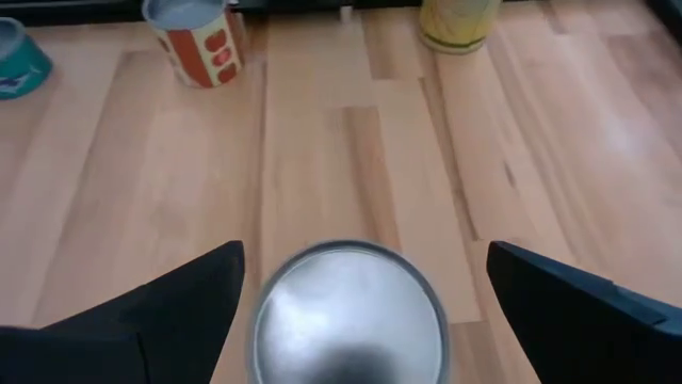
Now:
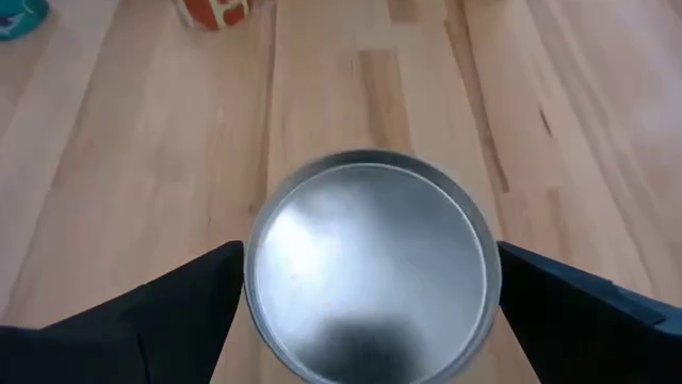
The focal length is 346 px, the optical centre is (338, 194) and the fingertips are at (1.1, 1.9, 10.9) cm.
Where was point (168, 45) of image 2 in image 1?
[166, 103]
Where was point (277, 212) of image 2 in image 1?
[272, 293]
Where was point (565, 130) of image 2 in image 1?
[526, 183]
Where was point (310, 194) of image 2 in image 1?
[299, 276]
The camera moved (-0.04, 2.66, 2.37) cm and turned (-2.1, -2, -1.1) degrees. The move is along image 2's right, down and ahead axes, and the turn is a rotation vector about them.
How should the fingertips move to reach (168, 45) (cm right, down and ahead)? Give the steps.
Match in image 1: (166, 103)
Lens distortion: small
Corrected for the turn = (166, 103) rotated by (2.1, 2, 1.1) degrees = (181, 88)
Shift in y = 88 - 45 = 43 px
Pixels from centre = 88 - 194 = -106 px
Depth = (focal length * move down - pixels from centre * move ahead) / shift = (346 * 2.66 - (-106) * 2.37) / 43 = (920.36 - (-251.22)) / 43 = 1171.58 / 43 = 27.2 cm
Right of the camera ~ -13.5 cm
Down from the camera ~ -11.9 cm
Offset = (right, down, depth) - fingertips = (-13.5, -11.9, 27.2) - (1.1, 1.9, 10.9) = (-14.6, -13.8, 16.3) cm
Between the fingers? no
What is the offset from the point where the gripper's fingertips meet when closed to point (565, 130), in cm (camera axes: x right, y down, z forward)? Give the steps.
Match in image 1: (526, 183)
Lens distortion: small
Corrected for the turn = (526, 183) rotated by (2.1, 2, 1.1) degrees = (543, 174)
Shift in y = 174 - 130 = 44 px
Pixels from centre = 174 - 194 = -20 px
Depth = (focal length * move down - pixels from centre * move ahead) / shift = (346 * 2.66 - (-20) * 2.37) / 44 = (920.36 - (-47.4)) / 44 = 967.76 / 44 = 22.0 cm
Right of the camera ~ 14.6 cm
Down from the camera ~ -4.1 cm
Offset = (right, down, depth) - fingertips = (14.6, -4.1, 22.0) - (1.1, 1.9, 10.9) = (13.5, -6.0, 11.1) cm
Between the fingers? no
